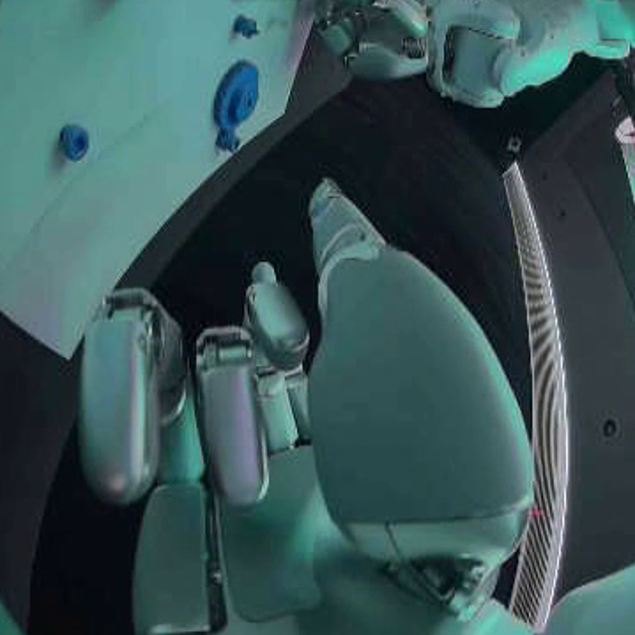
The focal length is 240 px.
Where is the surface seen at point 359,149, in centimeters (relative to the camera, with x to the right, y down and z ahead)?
(18.9, -62.0, 97.6)

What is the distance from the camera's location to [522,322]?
1.134 m

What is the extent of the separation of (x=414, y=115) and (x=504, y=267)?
101.2 centimetres

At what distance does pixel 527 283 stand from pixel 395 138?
3.792 feet

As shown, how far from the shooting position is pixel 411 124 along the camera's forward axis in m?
1.230

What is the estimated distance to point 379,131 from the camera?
1.073m

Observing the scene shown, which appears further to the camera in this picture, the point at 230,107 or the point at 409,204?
the point at 409,204

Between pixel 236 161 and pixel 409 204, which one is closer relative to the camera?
pixel 236 161

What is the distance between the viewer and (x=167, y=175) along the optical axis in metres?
0.181

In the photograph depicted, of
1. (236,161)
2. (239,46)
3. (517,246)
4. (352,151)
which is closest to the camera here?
(239,46)

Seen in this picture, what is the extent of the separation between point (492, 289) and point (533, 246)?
2.065 ft

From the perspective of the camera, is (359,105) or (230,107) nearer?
(230,107)

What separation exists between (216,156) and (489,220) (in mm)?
1674

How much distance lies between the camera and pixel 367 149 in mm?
995

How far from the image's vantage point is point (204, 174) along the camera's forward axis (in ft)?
0.787

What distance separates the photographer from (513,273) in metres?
1.234

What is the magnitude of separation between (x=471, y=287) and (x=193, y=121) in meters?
1.204

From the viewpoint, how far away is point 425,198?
105.2cm

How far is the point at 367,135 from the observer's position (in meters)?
1.027

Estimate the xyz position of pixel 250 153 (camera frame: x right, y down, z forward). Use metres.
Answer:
(-0.109, -0.206, 0.333)

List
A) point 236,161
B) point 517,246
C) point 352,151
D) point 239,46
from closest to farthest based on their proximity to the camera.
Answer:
point 239,46
point 236,161
point 352,151
point 517,246

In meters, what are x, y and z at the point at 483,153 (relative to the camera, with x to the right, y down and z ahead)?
(1.515, -1.206, 1.635)

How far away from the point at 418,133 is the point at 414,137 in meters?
0.077
